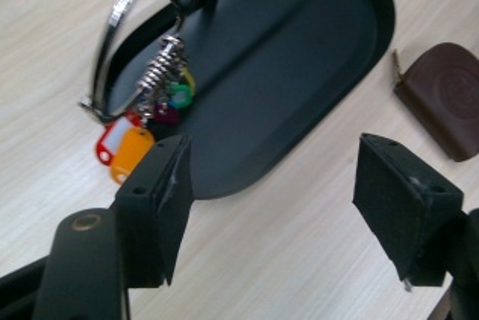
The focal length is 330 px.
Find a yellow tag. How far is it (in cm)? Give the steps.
Position in the image: (138, 141)
Edge pixels: (110, 175), (146, 130)
Size in pixels = √((146 − 110)² + (175 − 130)²) = 58 px
True size ≈ 4.2 cm
Depth = focal length × true size / size in pixels = 330 × 4.2 / 58 = 23.9 cm
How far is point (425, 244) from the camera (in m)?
0.073
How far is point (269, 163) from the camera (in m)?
0.289
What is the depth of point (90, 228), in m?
0.065
